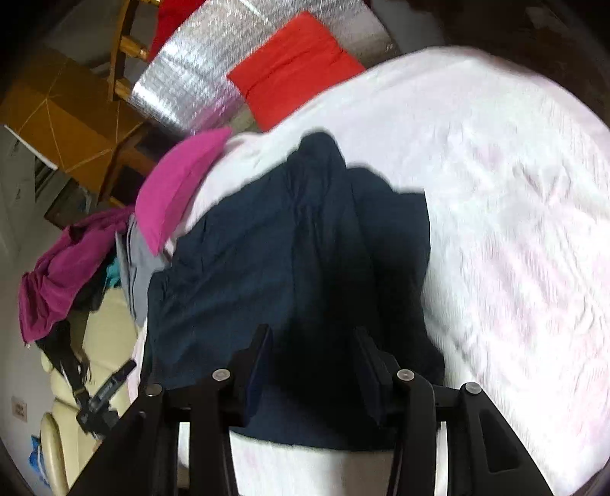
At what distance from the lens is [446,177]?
165 mm

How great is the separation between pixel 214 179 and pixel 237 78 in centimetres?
49.2

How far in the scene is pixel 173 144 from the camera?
916 mm

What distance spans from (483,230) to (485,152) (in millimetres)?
87

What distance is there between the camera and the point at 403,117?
239 millimetres

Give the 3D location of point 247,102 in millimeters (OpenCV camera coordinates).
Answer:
(-235, -631, 708)

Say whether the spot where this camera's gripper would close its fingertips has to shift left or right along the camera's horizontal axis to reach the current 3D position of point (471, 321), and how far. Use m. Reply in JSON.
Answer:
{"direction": "right", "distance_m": 0.095}

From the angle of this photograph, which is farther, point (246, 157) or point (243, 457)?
point (246, 157)

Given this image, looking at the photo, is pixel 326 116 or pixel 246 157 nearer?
pixel 326 116

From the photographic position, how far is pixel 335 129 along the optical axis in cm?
33.9

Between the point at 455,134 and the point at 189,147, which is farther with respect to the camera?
the point at 189,147

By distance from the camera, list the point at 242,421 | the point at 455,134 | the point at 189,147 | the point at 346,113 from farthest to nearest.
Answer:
1. the point at 189,147
2. the point at 346,113
3. the point at 455,134
4. the point at 242,421

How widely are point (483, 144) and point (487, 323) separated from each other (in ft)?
0.533

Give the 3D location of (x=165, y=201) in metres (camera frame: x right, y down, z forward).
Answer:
(-0.419, -0.192, 0.572)

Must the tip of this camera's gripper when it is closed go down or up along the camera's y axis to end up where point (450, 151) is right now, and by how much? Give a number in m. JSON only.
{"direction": "up", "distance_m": 0.146}

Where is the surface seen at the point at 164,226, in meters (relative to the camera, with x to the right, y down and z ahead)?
(-0.427, -0.121, 0.593)

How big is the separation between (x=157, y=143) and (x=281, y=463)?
1258 mm

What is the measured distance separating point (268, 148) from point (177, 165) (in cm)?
29.4

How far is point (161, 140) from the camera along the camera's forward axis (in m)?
0.860

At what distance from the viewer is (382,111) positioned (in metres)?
0.277

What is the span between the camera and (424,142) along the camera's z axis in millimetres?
198

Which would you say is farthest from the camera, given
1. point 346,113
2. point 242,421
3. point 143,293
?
point 143,293

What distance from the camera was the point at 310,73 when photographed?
0.560m

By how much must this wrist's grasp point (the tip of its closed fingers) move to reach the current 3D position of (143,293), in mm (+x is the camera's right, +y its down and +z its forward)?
(-602, 59, 567)

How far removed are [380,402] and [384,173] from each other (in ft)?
0.697

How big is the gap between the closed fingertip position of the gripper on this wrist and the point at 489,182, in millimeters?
176

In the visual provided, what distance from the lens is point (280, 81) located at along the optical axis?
60.4cm
